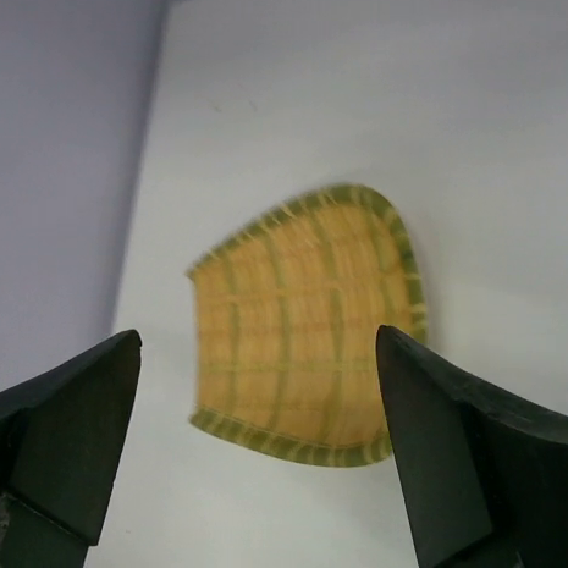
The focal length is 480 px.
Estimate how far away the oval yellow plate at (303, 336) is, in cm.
29.9
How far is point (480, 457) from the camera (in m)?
0.07
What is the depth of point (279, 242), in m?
0.33
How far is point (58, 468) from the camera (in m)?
0.09
